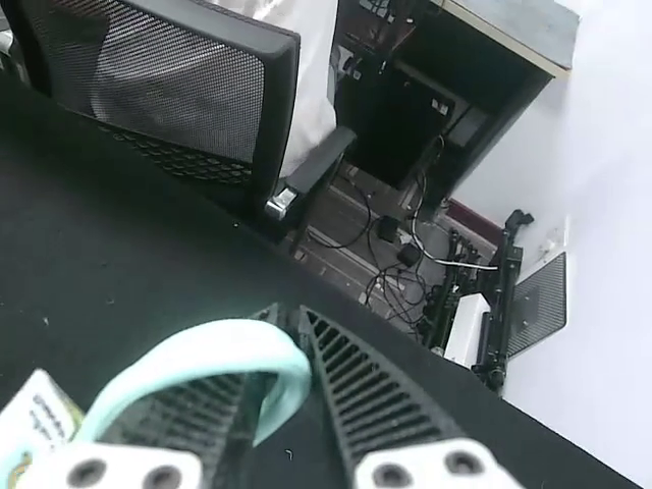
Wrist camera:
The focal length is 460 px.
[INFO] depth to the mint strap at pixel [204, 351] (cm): 10
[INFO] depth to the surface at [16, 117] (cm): 46
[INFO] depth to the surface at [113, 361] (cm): 35
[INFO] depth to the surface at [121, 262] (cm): 40
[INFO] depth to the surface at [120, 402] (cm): 9
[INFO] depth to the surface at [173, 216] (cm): 45
